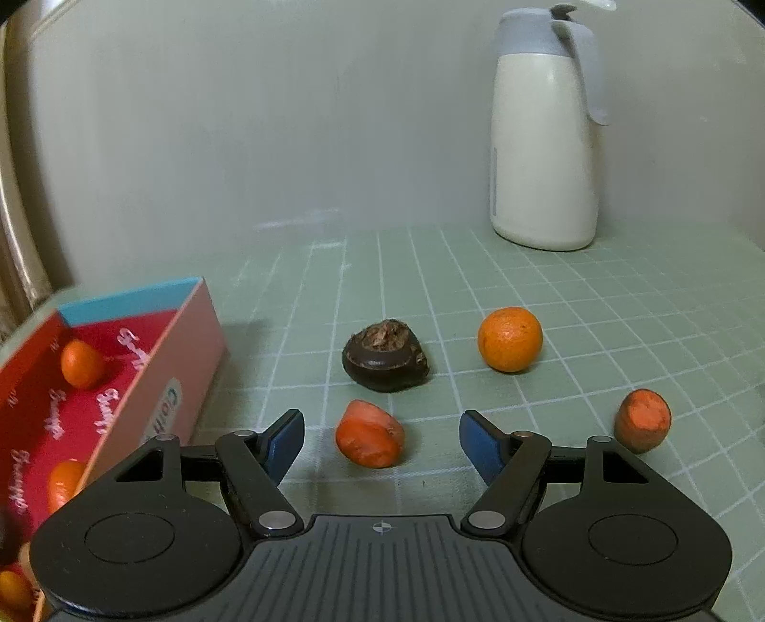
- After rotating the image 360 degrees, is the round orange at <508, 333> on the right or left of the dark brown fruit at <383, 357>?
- Right
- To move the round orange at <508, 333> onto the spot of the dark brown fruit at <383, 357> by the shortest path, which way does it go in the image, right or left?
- Left
